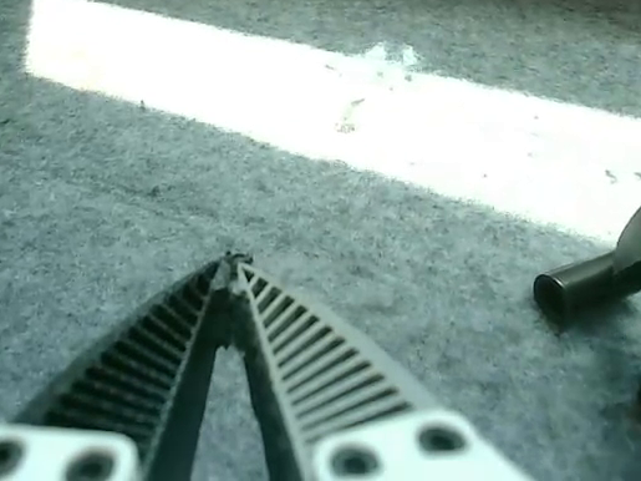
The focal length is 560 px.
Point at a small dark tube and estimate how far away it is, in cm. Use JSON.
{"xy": [568, 288], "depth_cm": 19.8}
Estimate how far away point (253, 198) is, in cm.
24.3
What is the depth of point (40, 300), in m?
0.214
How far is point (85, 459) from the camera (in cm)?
7.1
